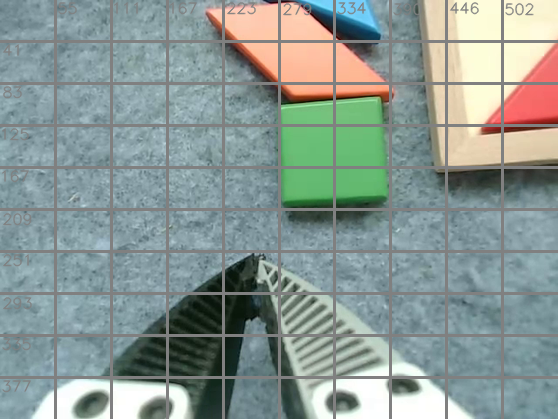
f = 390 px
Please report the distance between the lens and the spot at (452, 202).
0.132 metres.

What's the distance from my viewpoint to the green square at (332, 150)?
0.130 metres.

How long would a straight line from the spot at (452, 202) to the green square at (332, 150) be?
0.044 metres.

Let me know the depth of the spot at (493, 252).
0.127 metres.

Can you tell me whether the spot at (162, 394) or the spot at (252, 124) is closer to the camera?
The spot at (162, 394).

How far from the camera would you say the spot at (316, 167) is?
0.130 metres.

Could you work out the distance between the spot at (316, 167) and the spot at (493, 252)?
0.063 metres.

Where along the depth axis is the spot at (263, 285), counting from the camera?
0.114 metres.

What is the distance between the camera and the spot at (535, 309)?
0.123 metres.

